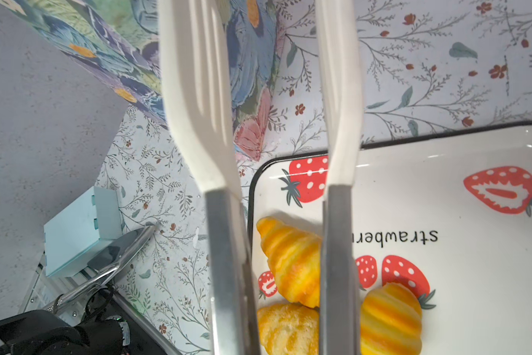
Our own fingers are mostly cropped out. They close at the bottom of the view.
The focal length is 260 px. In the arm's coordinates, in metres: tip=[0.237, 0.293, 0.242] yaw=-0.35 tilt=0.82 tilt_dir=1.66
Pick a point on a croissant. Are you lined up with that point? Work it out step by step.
Croissant: at (290, 246)
Spot straight below the gripper: (288, 354)
Gap right in the image: about -0.076 m
Gap up in the image: about 0.059 m
Image right, in the arm's axes = (cos(yaw), sin(yaw)) = (cos(-0.35), sin(-0.35)) = (0.939, -0.343)
Image up, in the arm's axes = (-sin(yaw), cos(yaw)) = (0.343, 0.939)
Move = gap right * image right + gap up * image up = -0.076 * (0.939, -0.343) + 0.059 * (0.343, 0.939) = (-0.051, 0.081) m
Goal = tip + move = (0.237, 0.293) + (-0.051, 0.081) = (0.186, 0.374) m
Length of the move = sqrt((-0.051)^2 + 0.081^2) = 0.096 m
Lined up (within 0.02 m)? 0.096 >= 0.02, so no
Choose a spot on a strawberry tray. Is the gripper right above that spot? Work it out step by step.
Strawberry tray: at (475, 207)
Spot straight below the gripper: (288, 354)
Gap right in the image: about 0.113 m
Gap up in the image: about 0.092 m
Image right, in the arm's axes = (cos(yaw), sin(yaw)) = (cos(-0.35), sin(-0.35)) = (0.939, -0.343)
Image up, in the arm's axes = (-sin(yaw), cos(yaw)) = (0.343, 0.939)
Move = gap right * image right + gap up * image up = 0.113 * (0.939, -0.343) + 0.092 * (0.343, 0.939) = (0.138, 0.048) m
Goal = tip + move = (0.237, 0.293) + (0.138, 0.048) = (0.375, 0.341) m
Length of the move = sqrt(0.138^2 + 0.048^2) = 0.146 m
Lined up (within 0.02 m)? 0.146 >= 0.02, so no
